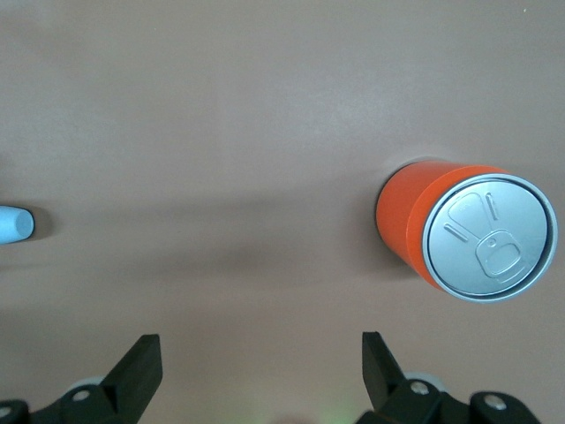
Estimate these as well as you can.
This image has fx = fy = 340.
Input: Work out how far the point at column 537, row 125 is from the camera's viewpoint.
Output: about 22.9 in
Input: Is the point at column 21, row 147 in excess of 40 in from the lens?
Output: no
Input: What is the depth value of the point at column 131, row 16?
Output: about 22.0 in
